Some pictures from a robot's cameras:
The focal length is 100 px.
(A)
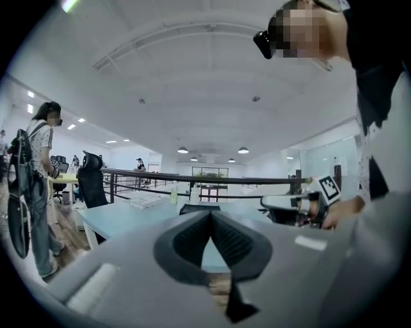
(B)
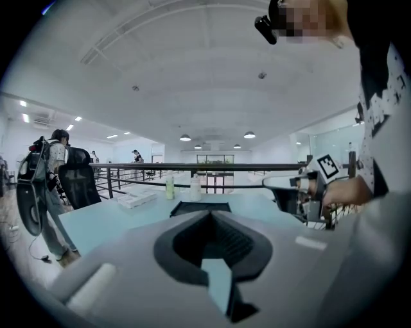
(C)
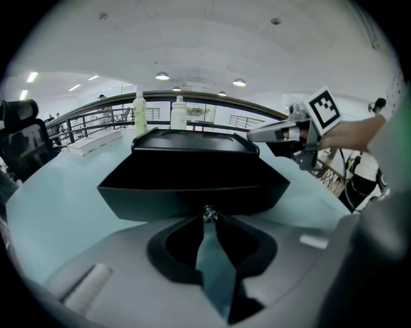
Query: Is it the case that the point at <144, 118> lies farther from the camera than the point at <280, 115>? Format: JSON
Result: {"result": false}
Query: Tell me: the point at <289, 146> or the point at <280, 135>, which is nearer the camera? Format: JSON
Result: {"result": "point at <280, 135>"}
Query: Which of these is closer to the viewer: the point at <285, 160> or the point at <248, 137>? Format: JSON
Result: {"result": "point at <248, 137>"}
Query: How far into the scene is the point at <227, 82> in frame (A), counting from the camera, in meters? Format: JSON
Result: {"result_m": 2.21}
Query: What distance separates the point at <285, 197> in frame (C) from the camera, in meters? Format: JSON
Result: {"result_m": 0.18}
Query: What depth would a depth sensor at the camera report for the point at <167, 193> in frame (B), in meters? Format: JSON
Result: {"result_m": 0.68}
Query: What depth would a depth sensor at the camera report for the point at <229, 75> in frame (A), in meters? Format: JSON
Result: {"result_m": 2.02}
